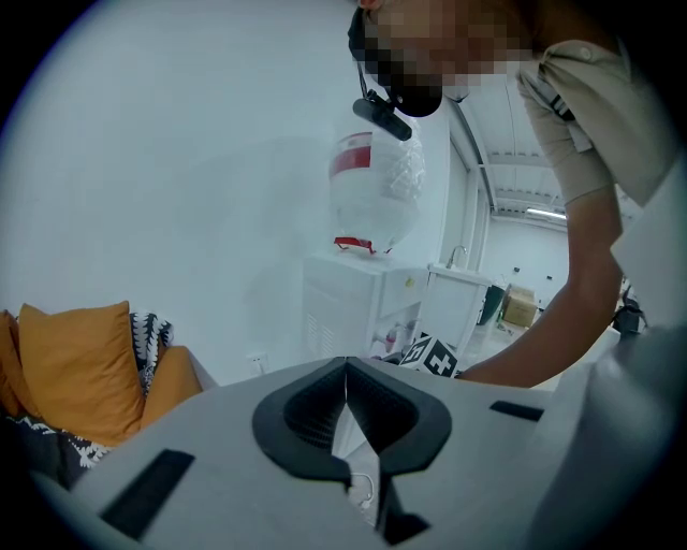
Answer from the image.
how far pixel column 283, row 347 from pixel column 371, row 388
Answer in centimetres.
66.0 cm
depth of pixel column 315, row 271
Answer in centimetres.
About 44.8 cm from the camera.
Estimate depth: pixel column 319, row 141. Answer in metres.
0.513 m, roughly.
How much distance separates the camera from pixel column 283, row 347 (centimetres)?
Roughly 63.2 cm from the viewpoint.
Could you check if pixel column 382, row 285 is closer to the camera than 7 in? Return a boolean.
false
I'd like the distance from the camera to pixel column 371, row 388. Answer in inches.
Depth: 3.0 in.
